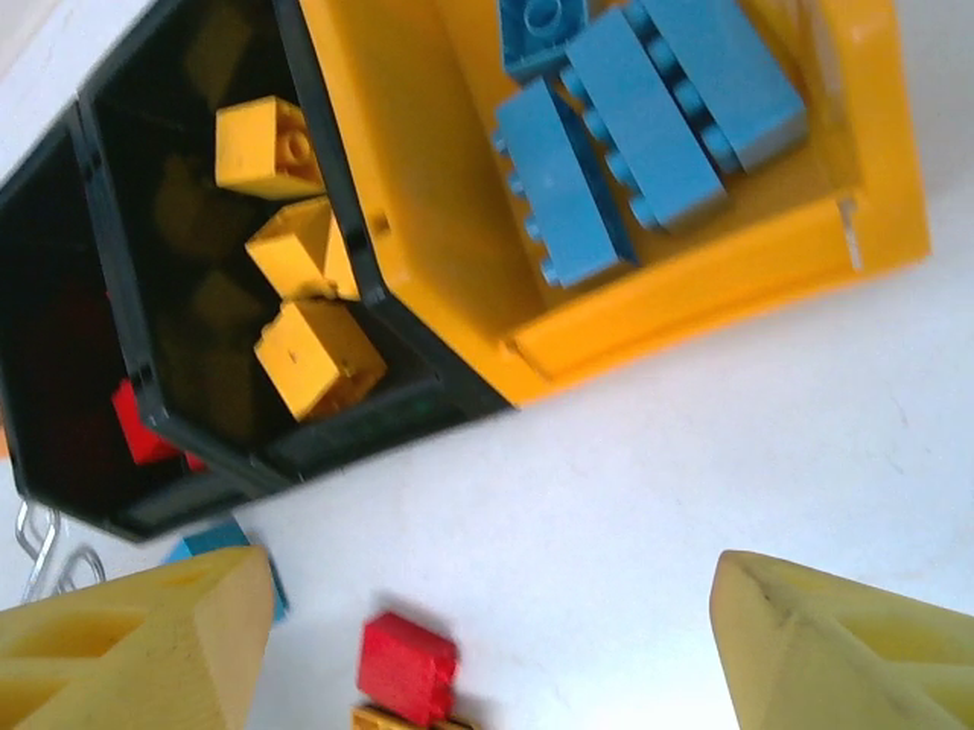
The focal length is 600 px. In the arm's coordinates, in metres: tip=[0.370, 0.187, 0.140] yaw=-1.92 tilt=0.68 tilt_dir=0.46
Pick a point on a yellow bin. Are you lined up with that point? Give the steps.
Yellow bin: pixel (693, 297)
Going straight down, the gripper lands at: (678, 461)
Offset right in the image ≈ 0.012 m
Offset up in the image ≈ 0.051 m
Image right, in the arm's axes = (cos(yaw), sin(yaw)) = (cos(-1.92), sin(-1.92)) = (-0.342, -0.940)
Image up, in the arm's axes = (-sin(yaw), cos(yaw)) = (0.940, -0.342)
Move = offset right * image right + offset up * image up = 0.012 * (-0.342, -0.940) + 0.051 * (0.940, -0.342) = (0.044, -0.029) m
Target = tip + move = (0.370, 0.187) + (0.044, -0.029) = (0.414, 0.158) m
Distance to move = sqrt(0.044^2 + (-0.029)^2) = 0.053 m
Lined up (within 0.02 m)? 0.053 >= 0.02, so no
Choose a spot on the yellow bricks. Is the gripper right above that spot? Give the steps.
Yellow bricks: pixel (312, 358)
Going straight down, the gripper lands at: (678, 461)
Offset right in the image ≈ -0.134 m
Offset up in the image ≈ 0.033 m
Image right, in the arm's axes = (cos(yaw), sin(yaw)) = (cos(-1.92), sin(-1.92)) = (-0.342, -0.940)
Image up, in the arm's axes = (-sin(yaw), cos(yaw)) = (0.940, -0.342)
Move = offset right * image right + offset up * image up = -0.134 * (-0.342, -0.940) + 0.033 * (0.940, -0.342) = (0.077, 0.115) m
Target = tip + move = (0.370, 0.187) + (0.077, 0.115) = (0.447, 0.302) m
Distance to move = sqrt(0.077^2 + 0.115^2) = 0.138 m
Lined up (within 0.02 m)? 0.138 >= 0.02, so no
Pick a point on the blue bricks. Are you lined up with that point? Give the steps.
Blue bricks: pixel (639, 137)
Going straight down, the gripper lands at: (678, 461)
Offset right in the image ≈ -0.004 m
Offset up in the image ≈ 0.098 m
Image right, in the arm's axes = (cos(yaw), sin(yaw)) = (cos(-1.92), sin(-1.92)) = (-0.342, -0.940)
Image up, in the arm's axes = (-sin(yaw), cos(yaw)) = (0.940, -0.342)
Move = offset right * image right + offset up * image up = -0.004 * (-0.342, -0.940) + 0.098 * (0.940, -0.342) = (0.093, -0.030) m
Target = tip + move = (0.370, 0.187) + (0.093, -0.030) = (0.463, 0.157) m
Distance to move = sqrt(0.093^2 + (-0.030)^2) = 0.098 m
Lined up (within 0.02 m)? 0.098 >= 0.02, so no
